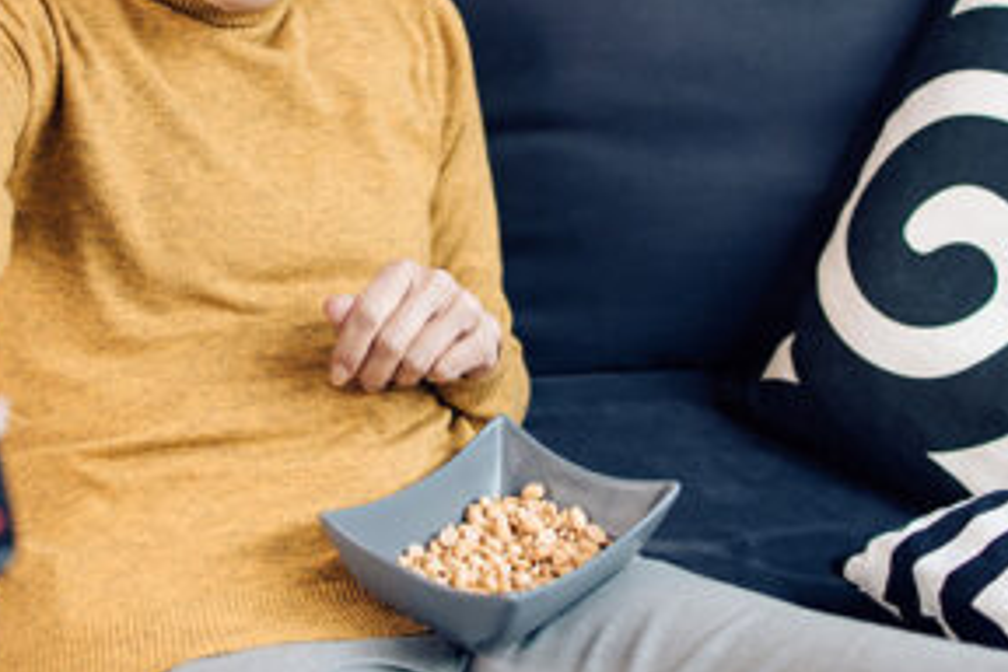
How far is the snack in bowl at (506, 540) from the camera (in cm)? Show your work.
Opposite edges: (408, 572), (596, 522)
Real span ~ 14.0 cm
Apparent span = sqrt((596 - 408)**2 + (572 - 522)**2) = 195 px
Focal length ~ 1450 px
Distance = focal length * real span / apparent span = 1450 * 14.0 / 195 = 104.1 cm
